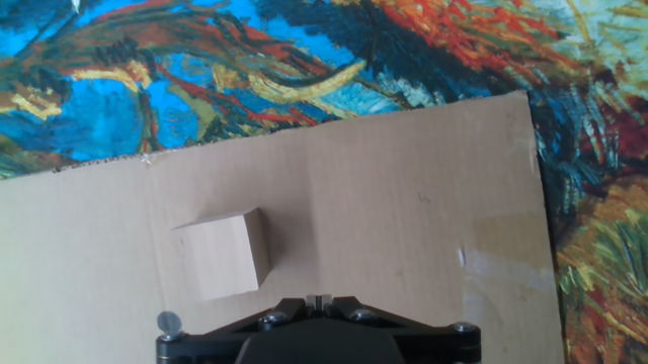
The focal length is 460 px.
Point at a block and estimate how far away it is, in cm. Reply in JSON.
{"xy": [226, 259], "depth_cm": 35.4}
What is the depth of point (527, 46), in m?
0.405
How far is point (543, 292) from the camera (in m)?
0.411
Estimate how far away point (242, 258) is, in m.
0.353
